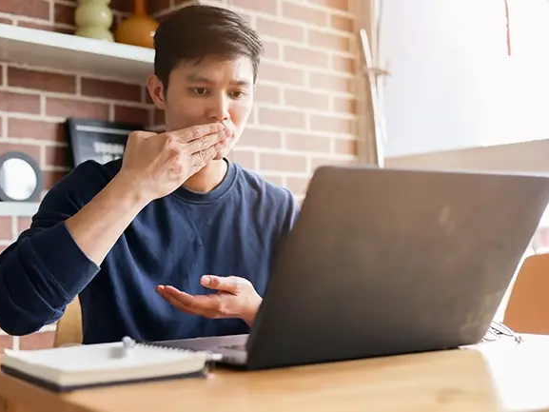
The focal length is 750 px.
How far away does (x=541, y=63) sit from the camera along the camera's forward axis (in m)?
2.17

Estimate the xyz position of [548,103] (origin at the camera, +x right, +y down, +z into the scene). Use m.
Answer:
(0.80, -0.30, 2.17)

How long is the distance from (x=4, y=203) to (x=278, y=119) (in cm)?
89

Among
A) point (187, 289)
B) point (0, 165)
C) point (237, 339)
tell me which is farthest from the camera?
point (0, 165)

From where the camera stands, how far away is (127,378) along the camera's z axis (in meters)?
0.74

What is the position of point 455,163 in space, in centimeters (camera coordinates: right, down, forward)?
(57, -14, 236)

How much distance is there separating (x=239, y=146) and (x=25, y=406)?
1599 millimetres

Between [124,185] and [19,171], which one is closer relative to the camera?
[124,185]

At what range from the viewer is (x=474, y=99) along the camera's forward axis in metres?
2.38

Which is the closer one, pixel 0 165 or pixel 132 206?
pixel 132 206

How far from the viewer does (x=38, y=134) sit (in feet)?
7.38

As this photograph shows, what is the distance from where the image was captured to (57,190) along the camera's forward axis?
138cm

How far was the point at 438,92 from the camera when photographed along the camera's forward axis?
2475 millimetres

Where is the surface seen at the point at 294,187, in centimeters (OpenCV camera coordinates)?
(7, -6, 248)

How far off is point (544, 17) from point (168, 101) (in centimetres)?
126

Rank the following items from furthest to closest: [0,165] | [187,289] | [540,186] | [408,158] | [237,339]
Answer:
[408,158]
[0,165]
[187,289]
[237,339]
[540,186]

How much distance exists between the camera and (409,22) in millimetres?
2546

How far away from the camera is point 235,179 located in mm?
1545

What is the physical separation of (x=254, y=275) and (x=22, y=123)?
1.10m

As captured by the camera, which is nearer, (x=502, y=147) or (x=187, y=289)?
(x=187, y=289)

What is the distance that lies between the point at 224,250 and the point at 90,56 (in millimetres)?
989

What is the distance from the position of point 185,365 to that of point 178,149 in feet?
1.60

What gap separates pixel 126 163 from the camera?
115 cm
